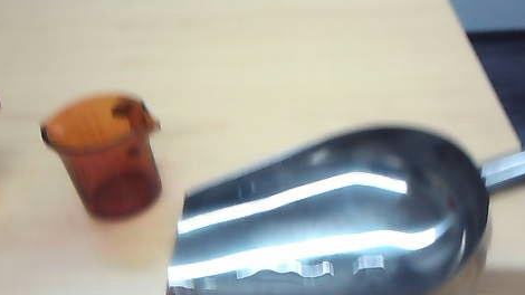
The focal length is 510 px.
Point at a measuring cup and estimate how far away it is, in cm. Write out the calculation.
Position in the image: (107, 191)
Edge pixels: (81, 99), (147, 206)
Size in the image = √((147 − 81)² + (206 − 99)²) = 126 px
Physical size ≈ 7.8 cm
Depth = focal length × physical size / size in the image = 510 × 7.8 / 126 = 31.6 cm
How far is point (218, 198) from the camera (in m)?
0.290
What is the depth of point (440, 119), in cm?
37.8
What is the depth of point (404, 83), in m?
0.418
